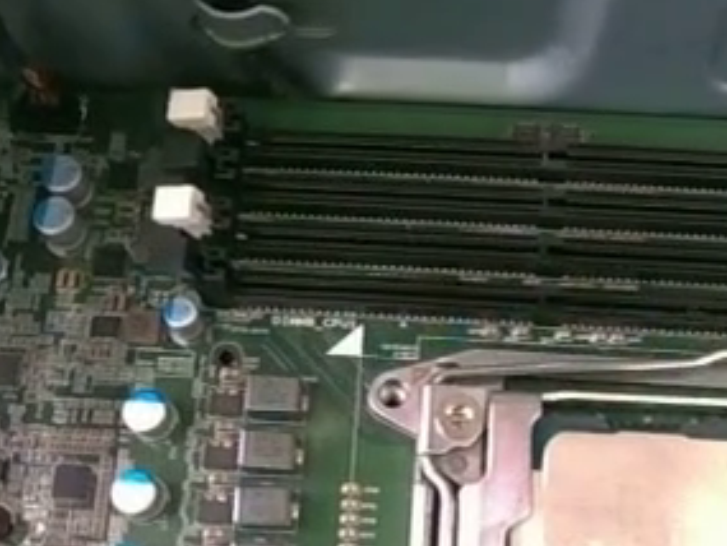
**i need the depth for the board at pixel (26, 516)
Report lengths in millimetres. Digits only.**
183

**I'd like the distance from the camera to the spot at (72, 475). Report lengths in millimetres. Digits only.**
185

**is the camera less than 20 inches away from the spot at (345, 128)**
Yes

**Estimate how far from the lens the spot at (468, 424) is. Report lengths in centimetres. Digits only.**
18.2

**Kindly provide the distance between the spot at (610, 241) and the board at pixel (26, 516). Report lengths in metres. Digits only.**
0.122

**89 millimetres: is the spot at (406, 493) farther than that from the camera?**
Yes

